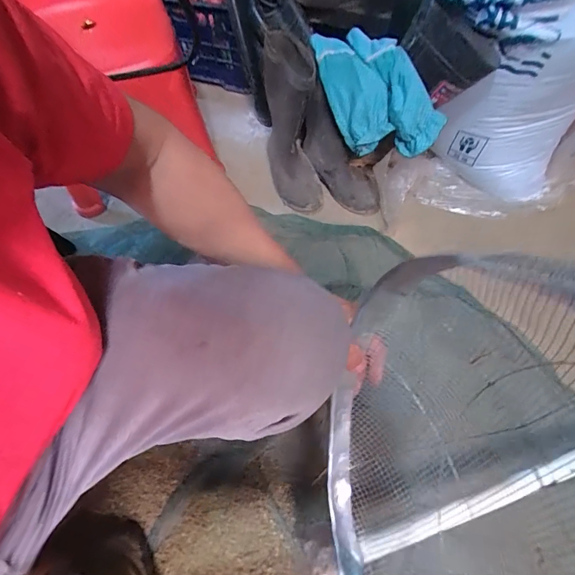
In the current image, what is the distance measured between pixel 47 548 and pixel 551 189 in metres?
1.23

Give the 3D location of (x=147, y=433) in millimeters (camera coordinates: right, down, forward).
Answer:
(-108, 112, 279)

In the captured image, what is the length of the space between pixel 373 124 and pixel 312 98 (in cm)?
13.5

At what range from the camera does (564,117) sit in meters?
0.70

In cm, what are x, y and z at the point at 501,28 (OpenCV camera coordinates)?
(33.8, -40.9, 57.3)

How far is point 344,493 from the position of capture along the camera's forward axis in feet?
1.47

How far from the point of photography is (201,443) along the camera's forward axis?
2.107ft

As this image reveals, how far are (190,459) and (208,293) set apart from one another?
1.584 ft

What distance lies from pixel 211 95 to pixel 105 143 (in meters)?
0.91

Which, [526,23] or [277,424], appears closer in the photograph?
[277,424]

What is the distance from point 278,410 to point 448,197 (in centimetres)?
79.7

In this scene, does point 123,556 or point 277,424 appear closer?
point 277,424

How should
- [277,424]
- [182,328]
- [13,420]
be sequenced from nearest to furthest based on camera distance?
1. [13,420]
2. [182,328]
3. [277,424]

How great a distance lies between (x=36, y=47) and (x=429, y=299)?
2.251 ft

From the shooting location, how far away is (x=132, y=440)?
285 mm

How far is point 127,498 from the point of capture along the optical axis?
2.013ft

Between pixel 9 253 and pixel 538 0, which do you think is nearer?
pixel 9 253

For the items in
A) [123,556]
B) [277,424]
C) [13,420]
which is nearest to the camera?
[13,420]

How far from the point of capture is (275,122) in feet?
2.76

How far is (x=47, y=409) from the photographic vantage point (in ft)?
0.70

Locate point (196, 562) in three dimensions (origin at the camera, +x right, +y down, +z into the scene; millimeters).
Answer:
(-145, 437, 577)

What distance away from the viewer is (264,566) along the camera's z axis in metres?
0.58

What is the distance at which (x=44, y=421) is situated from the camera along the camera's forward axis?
0.21 metres
